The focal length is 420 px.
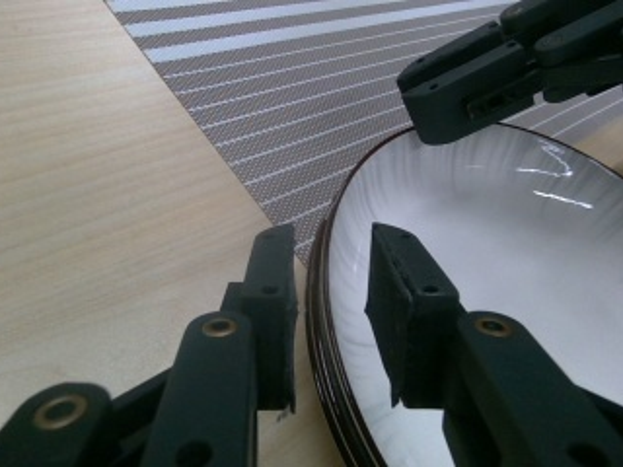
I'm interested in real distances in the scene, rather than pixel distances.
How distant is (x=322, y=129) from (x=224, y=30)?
3.59 inches

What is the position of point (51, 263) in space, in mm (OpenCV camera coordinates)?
(-93, 11, 146)

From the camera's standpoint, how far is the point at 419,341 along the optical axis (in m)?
0.073

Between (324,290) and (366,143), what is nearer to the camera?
(324,290)

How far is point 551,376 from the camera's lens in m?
0.059

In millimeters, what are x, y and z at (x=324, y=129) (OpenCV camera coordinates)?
(7, -57, 230)

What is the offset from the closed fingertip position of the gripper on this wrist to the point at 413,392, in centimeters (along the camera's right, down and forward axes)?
(1.4, 2.1, -3.8)

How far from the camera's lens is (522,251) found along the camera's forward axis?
0.201 metres

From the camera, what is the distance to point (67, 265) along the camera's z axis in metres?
0.147

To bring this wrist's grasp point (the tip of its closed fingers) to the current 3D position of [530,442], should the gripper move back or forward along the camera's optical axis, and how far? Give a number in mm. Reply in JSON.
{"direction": "back", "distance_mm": 65}

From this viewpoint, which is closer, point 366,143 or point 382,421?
point 382,421

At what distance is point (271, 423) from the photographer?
0.141 metres

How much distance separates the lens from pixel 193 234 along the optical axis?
0.559 feet

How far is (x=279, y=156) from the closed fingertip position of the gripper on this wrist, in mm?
107

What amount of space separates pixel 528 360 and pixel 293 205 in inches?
5.60

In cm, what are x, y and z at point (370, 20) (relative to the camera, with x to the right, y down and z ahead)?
(4.4, -15.8, 31.4)

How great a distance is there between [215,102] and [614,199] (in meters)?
0.195

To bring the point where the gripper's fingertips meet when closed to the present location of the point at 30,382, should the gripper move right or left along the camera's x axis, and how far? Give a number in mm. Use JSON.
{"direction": "left", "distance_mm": 91}

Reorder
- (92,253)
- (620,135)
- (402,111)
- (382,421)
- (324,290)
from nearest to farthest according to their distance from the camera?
1. (324,290)
2. (382,421)
3. (92,253)
4. (402,111)
5. (620,135)

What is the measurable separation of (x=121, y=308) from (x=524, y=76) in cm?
15.7

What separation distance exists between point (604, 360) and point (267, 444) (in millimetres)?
151

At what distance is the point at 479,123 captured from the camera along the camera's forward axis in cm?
15.1

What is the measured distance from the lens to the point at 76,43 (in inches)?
8.19

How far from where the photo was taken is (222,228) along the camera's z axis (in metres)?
0.176

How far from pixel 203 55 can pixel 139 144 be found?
78 mm

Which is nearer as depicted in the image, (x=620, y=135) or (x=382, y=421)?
(x=382, y=421)

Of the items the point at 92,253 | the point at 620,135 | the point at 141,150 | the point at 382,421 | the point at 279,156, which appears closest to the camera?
the point at 382,421
